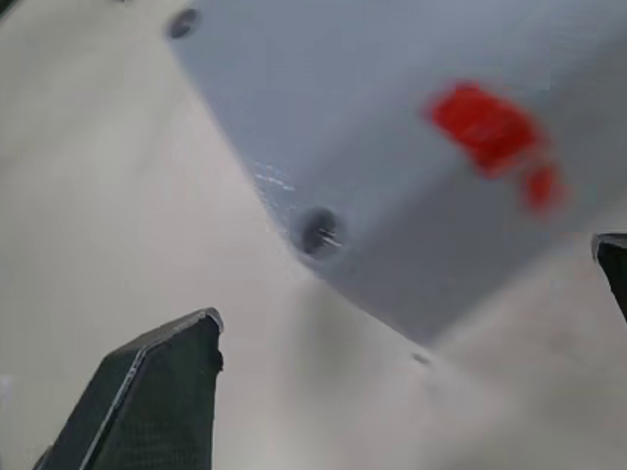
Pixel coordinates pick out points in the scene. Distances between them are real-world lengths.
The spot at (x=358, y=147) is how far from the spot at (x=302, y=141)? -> That's roughly 9 mm.
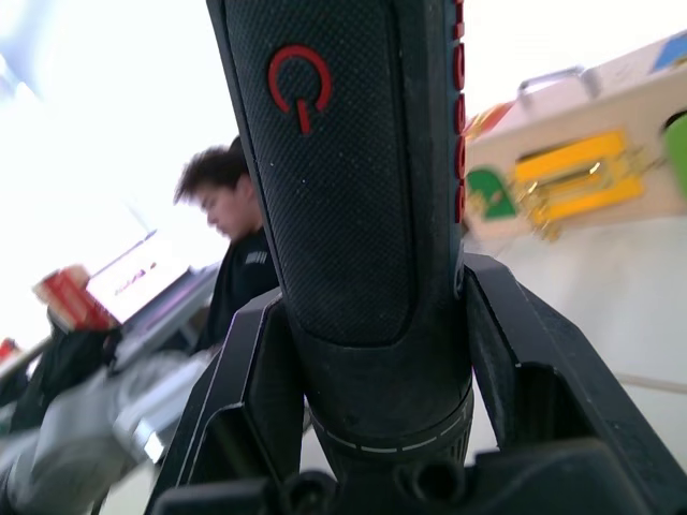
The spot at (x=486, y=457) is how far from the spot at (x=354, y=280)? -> That's roughly 30 mm.
